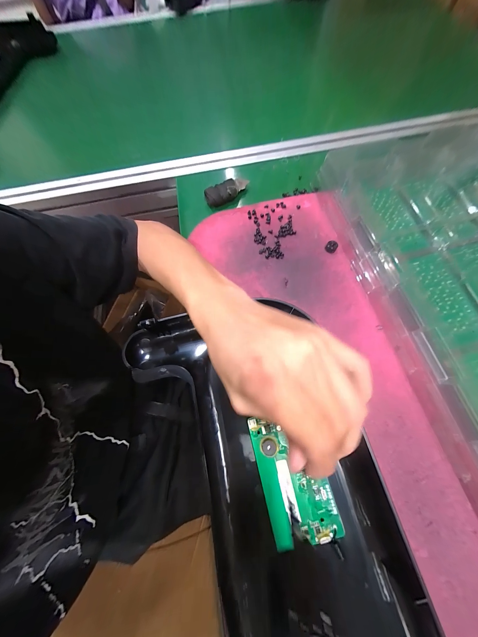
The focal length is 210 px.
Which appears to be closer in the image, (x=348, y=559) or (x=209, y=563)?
(x=348, y=559)

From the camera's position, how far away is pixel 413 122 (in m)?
0.38

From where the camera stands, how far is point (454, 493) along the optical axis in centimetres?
19.5

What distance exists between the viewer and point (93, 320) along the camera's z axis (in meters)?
0.28

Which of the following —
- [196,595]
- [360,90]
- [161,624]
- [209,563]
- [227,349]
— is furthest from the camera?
[360,90]

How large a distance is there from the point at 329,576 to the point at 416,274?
312 mm

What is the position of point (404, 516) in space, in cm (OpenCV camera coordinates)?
(15.1, 18.0, 19.1)

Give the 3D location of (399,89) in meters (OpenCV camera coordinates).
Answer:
(0.609, -0.870, 0.798)

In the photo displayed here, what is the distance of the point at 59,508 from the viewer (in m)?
0.24

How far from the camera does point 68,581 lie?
21.7 cm

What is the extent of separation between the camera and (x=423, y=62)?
74.5 centimetres

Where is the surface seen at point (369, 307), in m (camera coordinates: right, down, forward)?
(0.158, -0.014, 0.254)

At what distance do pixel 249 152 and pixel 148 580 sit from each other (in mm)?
844

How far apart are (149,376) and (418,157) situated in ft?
1.49

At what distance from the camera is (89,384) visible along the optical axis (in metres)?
0.30

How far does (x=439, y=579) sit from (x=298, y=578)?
4.56 inches

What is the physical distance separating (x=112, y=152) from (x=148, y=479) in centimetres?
122.4

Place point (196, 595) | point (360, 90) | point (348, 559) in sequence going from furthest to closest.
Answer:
point (360, 90) > point (196, 595) > point (348, 559)

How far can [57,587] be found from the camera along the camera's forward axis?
8.17 inches

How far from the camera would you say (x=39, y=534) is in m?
0.21

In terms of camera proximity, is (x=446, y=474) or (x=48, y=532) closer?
(x=446, y=474)

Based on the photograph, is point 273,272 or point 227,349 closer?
point 227,349

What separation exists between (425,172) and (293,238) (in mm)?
199
